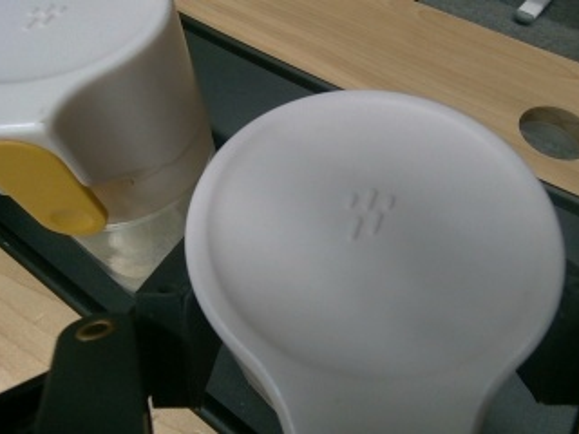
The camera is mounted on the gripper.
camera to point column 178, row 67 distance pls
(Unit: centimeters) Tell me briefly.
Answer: 10.1 cm from the camera.
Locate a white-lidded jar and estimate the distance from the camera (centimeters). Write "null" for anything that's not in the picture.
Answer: column 368, row 225, 6.7 cm
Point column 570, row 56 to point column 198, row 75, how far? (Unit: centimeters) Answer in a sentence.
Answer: It comes to 144.0 cm.
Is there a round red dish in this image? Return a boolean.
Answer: False
